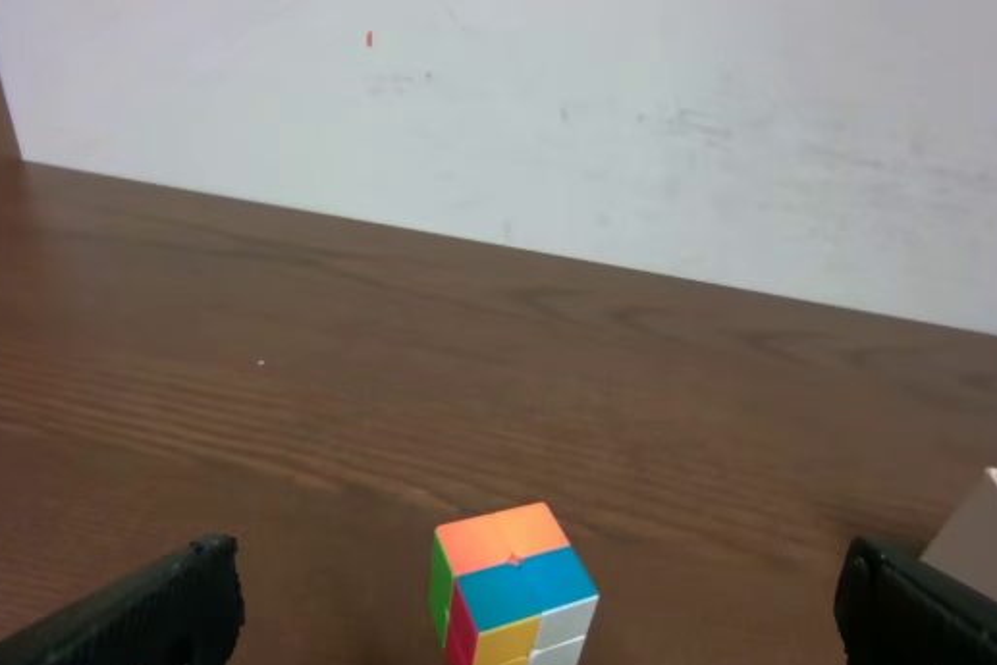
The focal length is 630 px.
the multicoloured cube distance from fingertips:
14.0 cm
